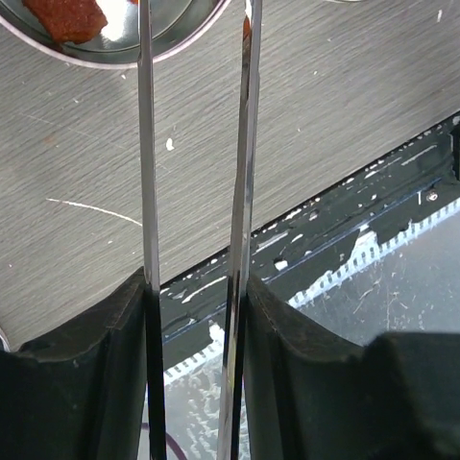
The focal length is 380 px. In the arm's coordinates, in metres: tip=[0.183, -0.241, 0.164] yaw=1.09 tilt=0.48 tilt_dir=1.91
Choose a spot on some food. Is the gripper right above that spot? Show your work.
Food: pixel (75, 21)
Spot straight below the gripper: (127, 152)
Error right in the image: about -0.025 m
Error up in the image: about 0.084 m
Image right, in the arm's axes = (cos(yaw), sin(yaw)) = (cos(1.09), sin(1.09)) = (0.462, 0.887)
Image up, in the arm's axes = (-sin(yaw), cos(yaw)) = (-0.887, 0.462)
Move = error right * image right + error up * image up = -0.025 * (0.462, 0.887) + 0.084 * (-0.887, 0.462) = (-0.086, 0.017) m
New position = tip + move = (0.183, -0.241) + (-0.086, 0.017) = (0.097, -0.224) m
Distance to move = sqrt((-0.086)^2 + 0.017^2) = 0.088 m
Lined up (within 0.02 m)? 0.088 >= 0.02, so no
